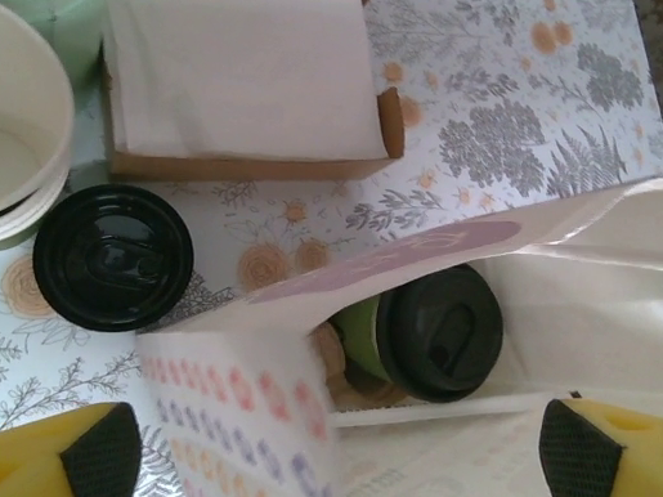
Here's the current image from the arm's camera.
How far into the scene is the surface at 148,477, counting from the camera?
The depth is 32.2cm.
Compute the depth of the brown napkin box at 251,169 in camera coordinates.
That's 35.1cm.
Who is nearer to the camera, the pale green holder at 81,1 or the loose black lid at 113,256?
The pale green holder, I think.
What depth would a depth sensor at the camera report for the surface at 158,225?
The surface at 158,225 sits about 32.6cm away.
